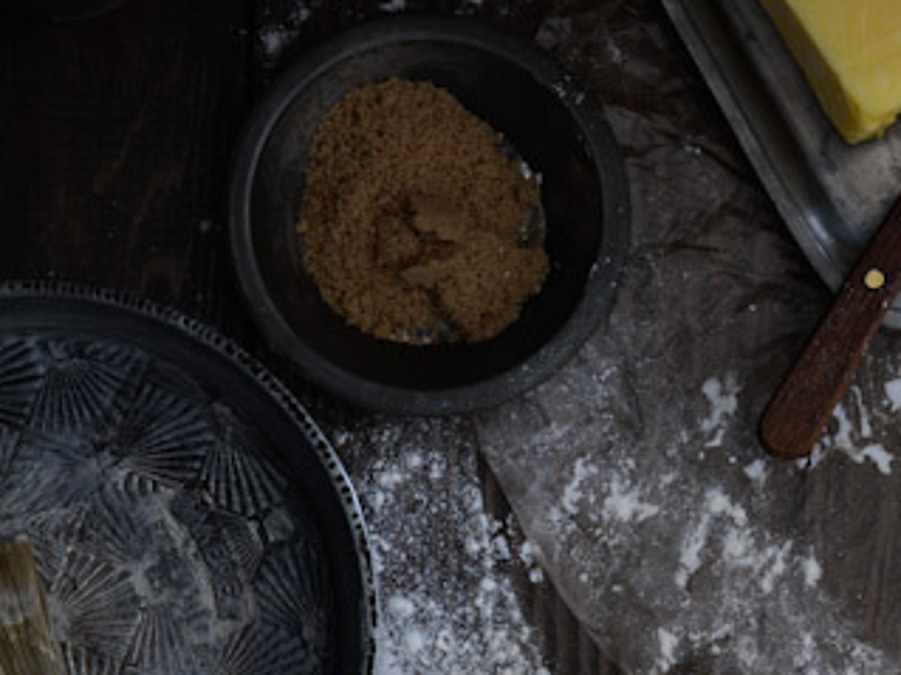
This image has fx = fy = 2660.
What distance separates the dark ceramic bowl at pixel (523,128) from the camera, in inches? Somewhere near 34.5 inches.
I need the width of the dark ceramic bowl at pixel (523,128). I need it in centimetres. Looks like 13.0 centimetres.
